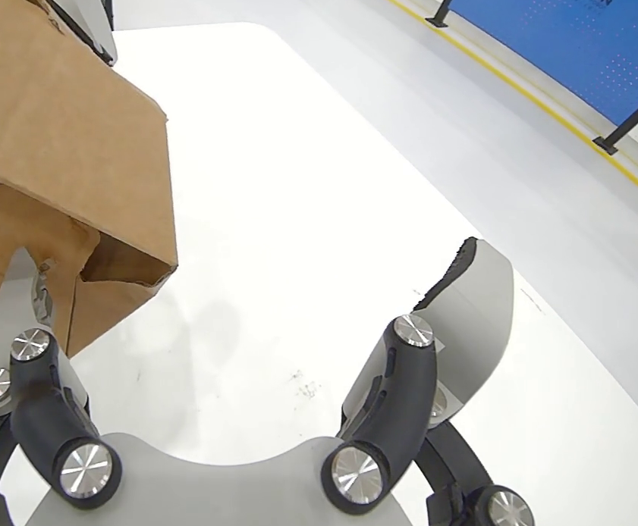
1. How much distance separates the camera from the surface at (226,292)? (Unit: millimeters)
Approximately 337mm.
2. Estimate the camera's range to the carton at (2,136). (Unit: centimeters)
That's 8cm.
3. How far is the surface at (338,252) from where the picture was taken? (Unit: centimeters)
Roughly 41cm from the viewpoint.
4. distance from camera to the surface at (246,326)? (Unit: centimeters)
33cm, roughly.
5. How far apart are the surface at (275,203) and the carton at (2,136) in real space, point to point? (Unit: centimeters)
Close to 34cm.
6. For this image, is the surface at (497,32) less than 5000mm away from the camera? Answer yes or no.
Yes.
